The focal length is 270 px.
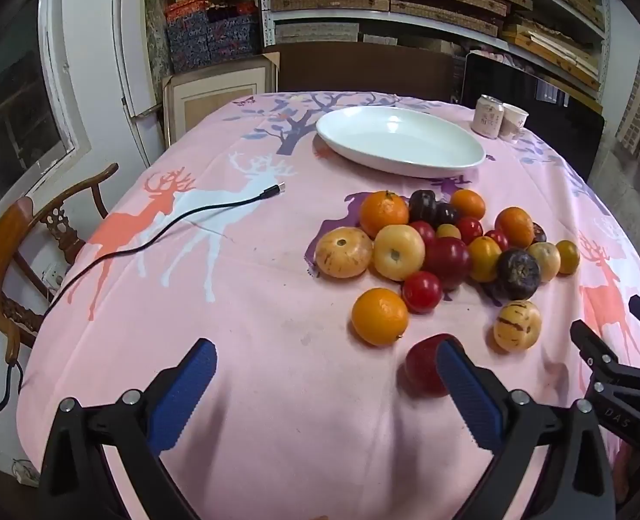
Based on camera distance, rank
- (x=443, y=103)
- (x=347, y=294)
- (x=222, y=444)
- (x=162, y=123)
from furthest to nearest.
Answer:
(x=162, y=123) > (x=443, y=103) > (x=347, y=294) > (x=222, y=444)

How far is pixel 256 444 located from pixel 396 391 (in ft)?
0.303

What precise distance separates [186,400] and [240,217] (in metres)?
0.209

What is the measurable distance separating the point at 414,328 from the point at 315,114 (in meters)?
0.464

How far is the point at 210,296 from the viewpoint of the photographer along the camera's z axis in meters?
0.197

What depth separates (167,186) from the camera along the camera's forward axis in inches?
11.78

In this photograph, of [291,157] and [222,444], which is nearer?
[222,444]

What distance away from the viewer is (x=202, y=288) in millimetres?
202

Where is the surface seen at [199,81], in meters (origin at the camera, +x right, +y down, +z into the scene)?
(-0.612, -0.904, 1.020)

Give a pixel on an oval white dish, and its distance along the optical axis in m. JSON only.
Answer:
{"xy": [399, 141], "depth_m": 0.383}

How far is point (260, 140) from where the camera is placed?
0.395 m

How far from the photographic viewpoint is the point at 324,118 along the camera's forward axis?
37.8cm

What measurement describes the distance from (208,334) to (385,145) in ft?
1.144

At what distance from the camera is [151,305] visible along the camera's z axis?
190 mm

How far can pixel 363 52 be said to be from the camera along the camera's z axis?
921 mm

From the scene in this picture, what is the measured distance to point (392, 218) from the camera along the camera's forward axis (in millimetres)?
218

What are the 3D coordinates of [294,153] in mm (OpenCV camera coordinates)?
(-38, -154, 361)

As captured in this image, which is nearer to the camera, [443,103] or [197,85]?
[443,103]

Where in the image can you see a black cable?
(208,208)
